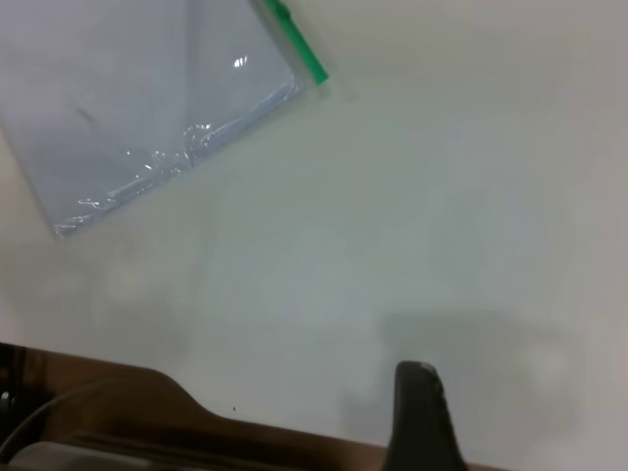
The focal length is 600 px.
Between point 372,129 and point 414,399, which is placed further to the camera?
point 372,129

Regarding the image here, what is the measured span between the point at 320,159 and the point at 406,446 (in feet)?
1.24

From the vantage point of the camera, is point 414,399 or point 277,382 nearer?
point 414,399

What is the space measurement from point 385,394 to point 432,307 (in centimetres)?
7.1

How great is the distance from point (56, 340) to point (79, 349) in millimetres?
19

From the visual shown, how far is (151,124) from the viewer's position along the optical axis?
0.47 metres

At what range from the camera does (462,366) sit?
0.43 m

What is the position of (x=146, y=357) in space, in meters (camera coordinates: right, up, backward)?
(-0.124, -0.091, -0.449)

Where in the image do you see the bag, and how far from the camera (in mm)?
(146, 96), 476 mm

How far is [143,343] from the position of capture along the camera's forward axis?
1.477ft

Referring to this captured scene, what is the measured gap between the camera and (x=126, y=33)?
0.48m

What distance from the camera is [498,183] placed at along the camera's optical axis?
448 mm

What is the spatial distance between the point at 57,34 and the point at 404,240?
320 mm

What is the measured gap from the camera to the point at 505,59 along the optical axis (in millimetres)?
461

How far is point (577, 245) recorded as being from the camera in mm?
439

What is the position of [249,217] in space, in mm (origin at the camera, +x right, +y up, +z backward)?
(-49, 14, -457)

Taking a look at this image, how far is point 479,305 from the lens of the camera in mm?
438
